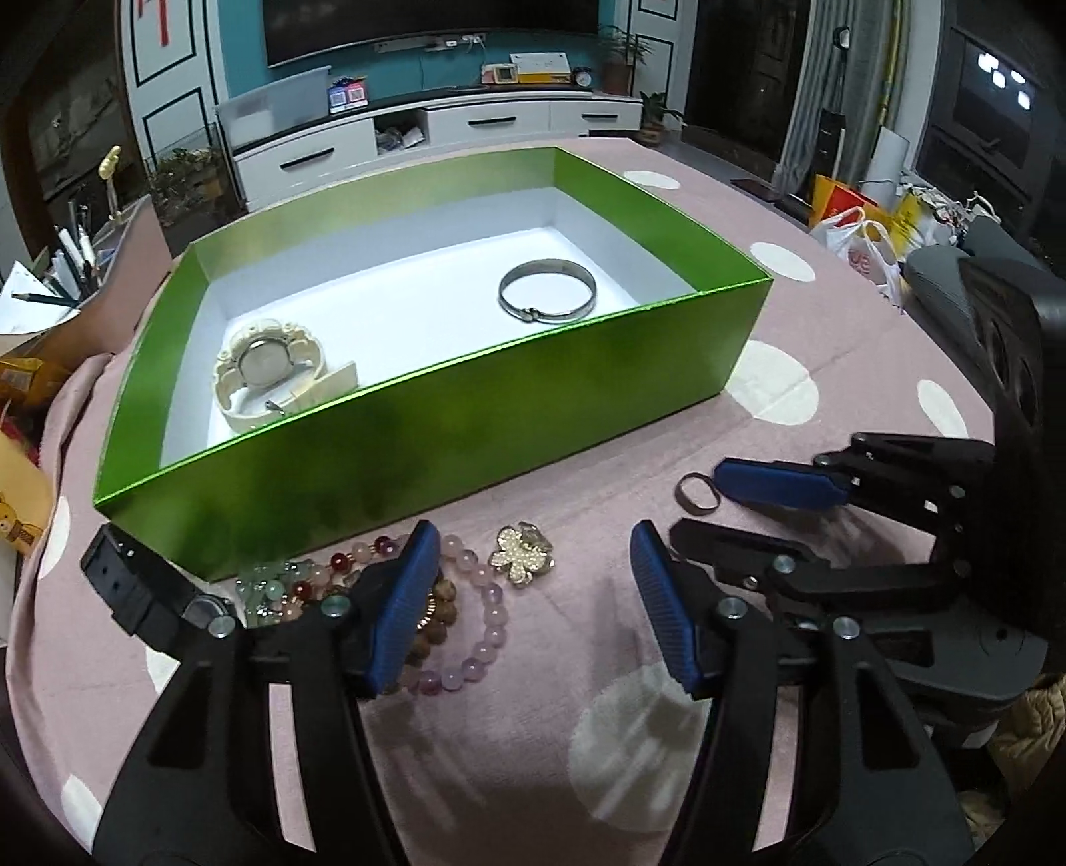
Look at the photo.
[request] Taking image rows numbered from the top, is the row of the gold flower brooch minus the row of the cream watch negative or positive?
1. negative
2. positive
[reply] 2. positive
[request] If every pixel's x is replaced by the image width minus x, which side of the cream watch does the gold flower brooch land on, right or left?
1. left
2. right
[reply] 1. left
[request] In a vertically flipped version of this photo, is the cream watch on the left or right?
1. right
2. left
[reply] 2. left
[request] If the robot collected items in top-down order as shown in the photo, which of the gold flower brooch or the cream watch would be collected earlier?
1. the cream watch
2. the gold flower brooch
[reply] 1. the cream watch
